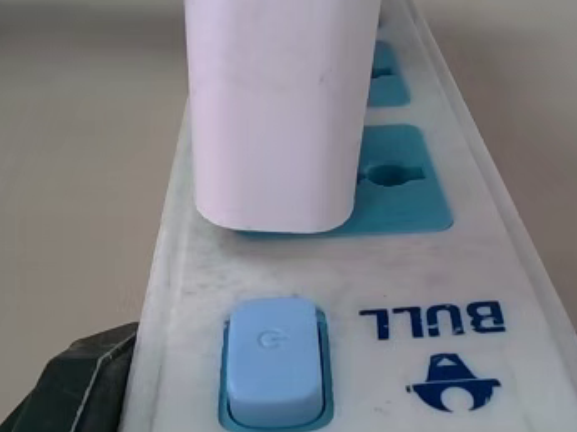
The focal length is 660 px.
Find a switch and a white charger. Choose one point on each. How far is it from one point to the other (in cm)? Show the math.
Switch: pixel (274, 366), depth ≈ 7.2 cm
White charger: pixel (279, 50), depth ≈ 7.5 cm
Gap in the image plane ≈ 3.6 cm
Depth gap = 7.5 - 7.2 = 0.3 cm
Distance = √(gap in the image plane² + depth gap²) = √(3.6² + 0.3²) = 3.6 cm
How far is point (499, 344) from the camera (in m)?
0.077
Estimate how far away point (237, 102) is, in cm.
8.0
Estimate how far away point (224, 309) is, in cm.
8.3
